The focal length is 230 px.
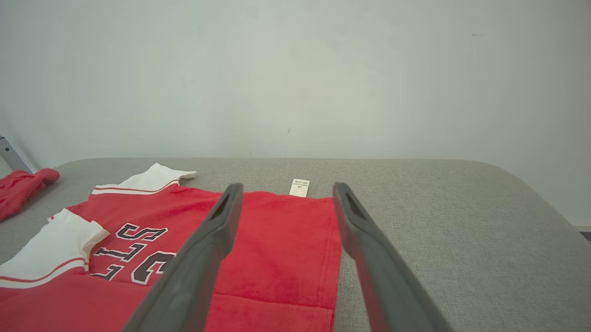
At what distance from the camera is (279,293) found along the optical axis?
0.206m

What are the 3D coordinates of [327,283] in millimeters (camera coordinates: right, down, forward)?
(31, 111, 209)

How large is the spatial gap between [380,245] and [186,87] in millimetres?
620

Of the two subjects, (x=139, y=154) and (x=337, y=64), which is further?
(x=139, y=154)

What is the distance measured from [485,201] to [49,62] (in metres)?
1.056

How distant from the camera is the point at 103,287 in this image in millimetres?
213

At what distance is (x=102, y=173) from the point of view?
461 mm

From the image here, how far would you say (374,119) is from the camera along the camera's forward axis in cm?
52.8

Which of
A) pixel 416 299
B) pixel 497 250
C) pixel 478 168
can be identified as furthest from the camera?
pixel 478 168

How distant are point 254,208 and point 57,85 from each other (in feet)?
2.564

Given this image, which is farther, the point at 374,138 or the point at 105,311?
the point at 374,138

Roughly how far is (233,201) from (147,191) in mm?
342

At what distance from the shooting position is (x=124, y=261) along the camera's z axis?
0.253 meters

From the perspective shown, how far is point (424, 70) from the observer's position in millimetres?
458

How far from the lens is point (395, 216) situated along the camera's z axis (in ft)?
0.936

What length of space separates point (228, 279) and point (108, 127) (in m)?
0.722

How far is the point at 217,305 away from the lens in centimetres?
19.8

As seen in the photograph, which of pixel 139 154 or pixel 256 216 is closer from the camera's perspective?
pixel 256 216

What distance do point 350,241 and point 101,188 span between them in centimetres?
43.6

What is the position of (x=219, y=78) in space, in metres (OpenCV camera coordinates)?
(-0.179, -0.205, 0.543)

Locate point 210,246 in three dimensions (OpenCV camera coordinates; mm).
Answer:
(-27, 27, 73)

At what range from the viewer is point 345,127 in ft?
1.803

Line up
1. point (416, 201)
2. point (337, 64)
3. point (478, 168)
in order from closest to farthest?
point (416, 201)
point (478, 168)
point (337, 64)
